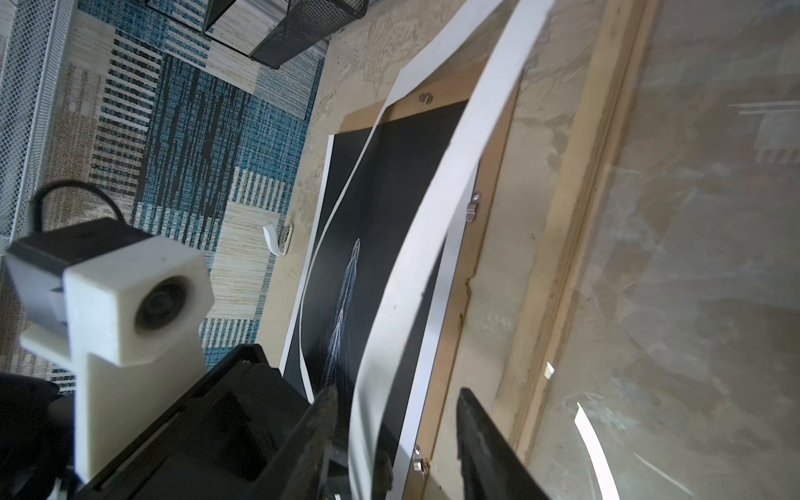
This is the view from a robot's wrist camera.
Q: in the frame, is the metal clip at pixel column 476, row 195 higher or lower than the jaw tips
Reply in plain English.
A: The metal clip at pixel column 476, row 195 is higher in the frame.
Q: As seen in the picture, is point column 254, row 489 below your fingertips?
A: Yes.
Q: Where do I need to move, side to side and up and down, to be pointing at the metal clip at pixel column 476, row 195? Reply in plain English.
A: To line the gripper up with the metal clip at pixel column 476, row 195, it should move 6.6 centimeters right and 2.2 centimeters up.
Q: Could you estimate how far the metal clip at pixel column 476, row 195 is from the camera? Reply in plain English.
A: The metal clip at pixel column 476, row 195 lies at roughly 22.0 centimeters from the camera.
